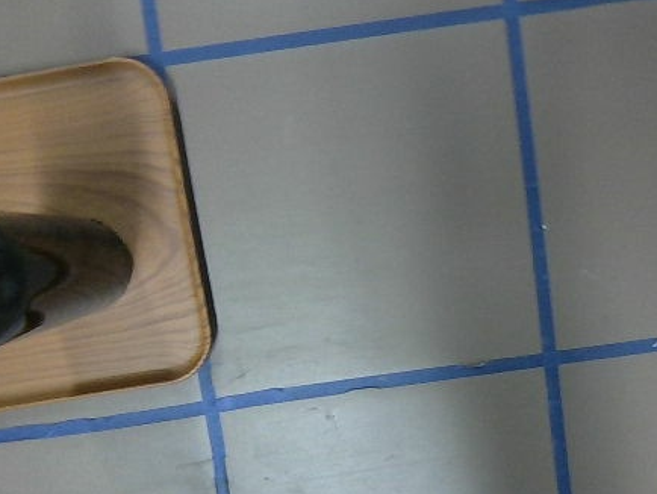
Checking: how far is the spot at pixel (x=450, y=294) from the spot at pixel (x=303, y=144)? Measure in centimeters.
Answer:
14.4 cm
distance from camera to the spot at pixel (x=389, y=447)? Measure in centimeters.
Answer:
48.9 cm
Check: the spot at pixel (x=379, y=131) nearer than 30 cm to camera?
Answer:
no
What's the distance from my viewpoint to the spot at pixel (x=303, y=144)? Measure in centimeters.
Answer:
48.5 cm
What's the z-distance of the spot at pixel (x=191, y=308) from the camera? Measure in centimeters.
Answer:
49.4 cm
Depth of the spot at pixel (x=627, y=315) from the viewer? Measure in centimeters.
Answer:
47.0 cm
What distance is there between the spot at pixel (x=193, y=211) and the spot at pixel (x=379, y=131)? Measure in centimeters.
Answer:
13.9 cm
